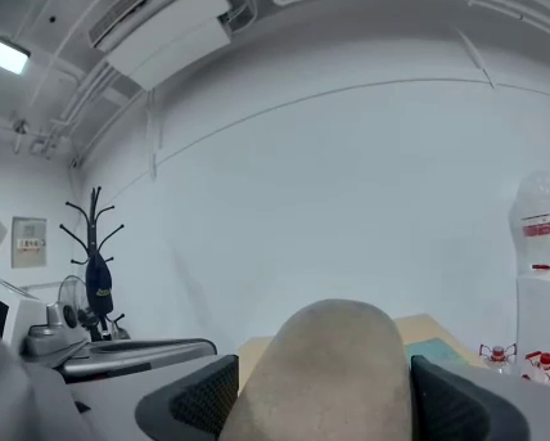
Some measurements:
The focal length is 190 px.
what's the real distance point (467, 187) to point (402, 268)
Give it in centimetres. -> 65.1 centimetres
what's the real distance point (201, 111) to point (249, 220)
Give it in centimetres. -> 115.9 centimetres
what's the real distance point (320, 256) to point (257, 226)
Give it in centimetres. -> 44.5 centimetres
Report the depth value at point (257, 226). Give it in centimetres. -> 127.7 centimetres
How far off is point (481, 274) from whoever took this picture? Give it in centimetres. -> 71.1 centimetres
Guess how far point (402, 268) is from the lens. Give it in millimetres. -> 906 millimetres
